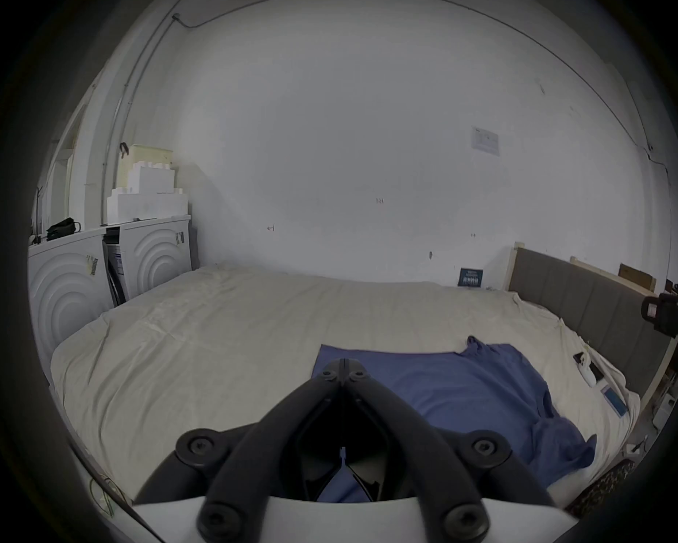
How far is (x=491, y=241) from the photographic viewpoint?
3.528ft

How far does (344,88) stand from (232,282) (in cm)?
129.3

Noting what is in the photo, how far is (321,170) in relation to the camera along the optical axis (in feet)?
3.60

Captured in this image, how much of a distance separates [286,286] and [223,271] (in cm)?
44.6

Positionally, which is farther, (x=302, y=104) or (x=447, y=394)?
(x=302, y=104)

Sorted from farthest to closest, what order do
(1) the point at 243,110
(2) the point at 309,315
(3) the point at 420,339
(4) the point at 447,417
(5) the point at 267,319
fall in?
1. (1) the point at 243,110
2. (2) the point at 309,315
3. (5) the point at 267,319
4. (3) the point at 420,339
5. (4) the point at 447,417

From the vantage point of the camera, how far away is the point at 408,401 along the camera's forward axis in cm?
36.0

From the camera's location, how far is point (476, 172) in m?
0.98

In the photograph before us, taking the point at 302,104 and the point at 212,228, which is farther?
the point at 212,228

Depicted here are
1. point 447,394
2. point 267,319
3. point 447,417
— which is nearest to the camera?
point 447,417

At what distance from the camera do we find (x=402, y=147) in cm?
100.9

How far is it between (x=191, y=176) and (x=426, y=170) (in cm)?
160.8

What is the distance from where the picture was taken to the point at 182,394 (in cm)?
30.6

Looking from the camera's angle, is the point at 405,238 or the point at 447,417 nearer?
the point at 447,417

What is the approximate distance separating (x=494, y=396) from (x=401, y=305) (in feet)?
1.74

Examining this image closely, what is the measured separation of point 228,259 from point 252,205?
41.5 cm

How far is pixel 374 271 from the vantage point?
3.967 ft

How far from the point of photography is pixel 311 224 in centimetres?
118.2

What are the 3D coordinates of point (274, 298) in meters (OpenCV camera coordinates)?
(-0.266, 0.112, 0.817)

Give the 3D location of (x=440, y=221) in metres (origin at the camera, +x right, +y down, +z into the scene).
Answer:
(0.593, -0.295, 1.091)

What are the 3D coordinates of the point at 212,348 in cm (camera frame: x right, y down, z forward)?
(-34.4, 20.8, 47.1)

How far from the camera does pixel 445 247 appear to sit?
1127mm

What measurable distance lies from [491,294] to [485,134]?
1.00 metres
